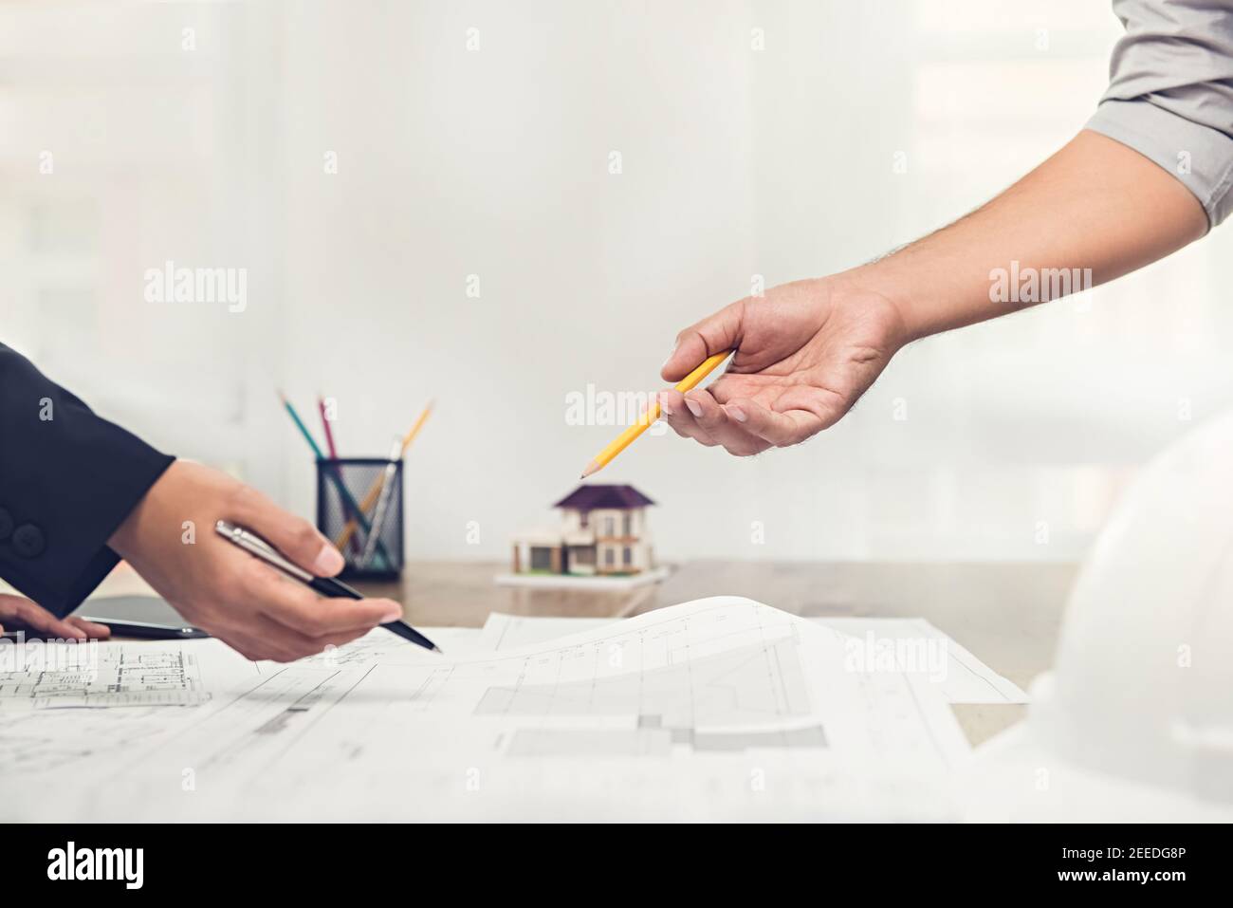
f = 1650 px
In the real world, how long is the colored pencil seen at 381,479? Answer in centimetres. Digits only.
16.8
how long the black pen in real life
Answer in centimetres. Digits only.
13.8
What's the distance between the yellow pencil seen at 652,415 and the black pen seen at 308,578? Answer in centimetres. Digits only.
26.7
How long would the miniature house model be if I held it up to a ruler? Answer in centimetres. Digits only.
14.3
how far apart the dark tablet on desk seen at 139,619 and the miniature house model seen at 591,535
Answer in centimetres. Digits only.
49.6
